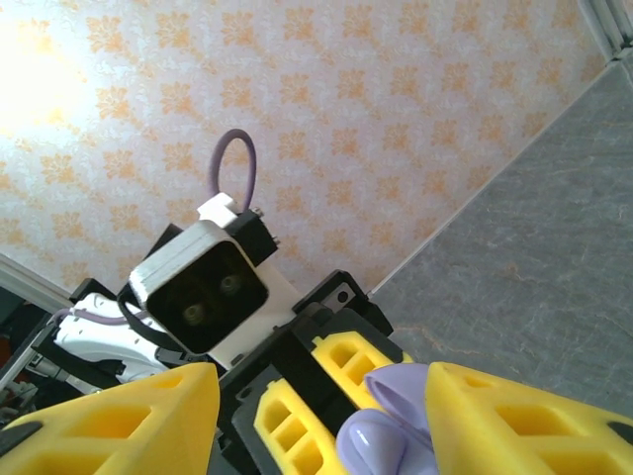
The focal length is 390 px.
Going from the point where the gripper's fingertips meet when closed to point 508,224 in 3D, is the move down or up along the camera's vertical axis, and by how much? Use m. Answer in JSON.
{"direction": "up", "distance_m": 0.050}

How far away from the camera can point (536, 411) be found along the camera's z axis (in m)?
0.070

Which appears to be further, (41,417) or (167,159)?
(167,159)

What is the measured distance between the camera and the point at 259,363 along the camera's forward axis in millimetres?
179

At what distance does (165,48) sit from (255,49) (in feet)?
0.442

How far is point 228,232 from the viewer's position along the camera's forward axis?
0.552 ft

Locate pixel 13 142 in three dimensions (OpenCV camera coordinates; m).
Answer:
(-0.472, -0.140, 0.588)

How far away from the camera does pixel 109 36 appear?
56.1 cm

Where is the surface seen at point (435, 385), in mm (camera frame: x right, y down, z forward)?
(26, 34, 86)

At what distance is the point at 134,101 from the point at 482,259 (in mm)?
586

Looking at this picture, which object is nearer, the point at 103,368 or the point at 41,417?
the point at 41,417

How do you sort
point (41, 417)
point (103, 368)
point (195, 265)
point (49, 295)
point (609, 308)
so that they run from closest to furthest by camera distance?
point (41, 417), point (195, 265), point (609, 308), point (103, 368), point (49, 295)

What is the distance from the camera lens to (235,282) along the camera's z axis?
0.158m

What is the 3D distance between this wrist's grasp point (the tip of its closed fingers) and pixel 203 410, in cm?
2.8

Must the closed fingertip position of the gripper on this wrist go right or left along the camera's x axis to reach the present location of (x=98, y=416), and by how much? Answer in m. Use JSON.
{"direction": "left", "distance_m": 0.041}

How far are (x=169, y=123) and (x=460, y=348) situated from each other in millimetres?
550

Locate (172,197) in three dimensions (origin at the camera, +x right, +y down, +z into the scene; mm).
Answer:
(-254, -63, 663)

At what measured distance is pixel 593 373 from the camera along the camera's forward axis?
37.7 cm

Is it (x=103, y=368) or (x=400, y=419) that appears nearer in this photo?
(x=400, y=419)

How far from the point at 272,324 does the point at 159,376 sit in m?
0.116

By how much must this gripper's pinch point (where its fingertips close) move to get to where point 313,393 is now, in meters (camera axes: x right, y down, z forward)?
(-0.004, 0.036, 0.079)

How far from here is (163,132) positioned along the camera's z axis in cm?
62.2

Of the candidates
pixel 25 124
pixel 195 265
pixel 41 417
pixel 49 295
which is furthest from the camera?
pixel 49 295

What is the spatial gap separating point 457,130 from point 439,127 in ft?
0.121

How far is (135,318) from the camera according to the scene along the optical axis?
1.060 ft

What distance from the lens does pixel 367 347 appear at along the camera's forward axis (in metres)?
0.152

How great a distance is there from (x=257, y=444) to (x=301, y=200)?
0.586 meters
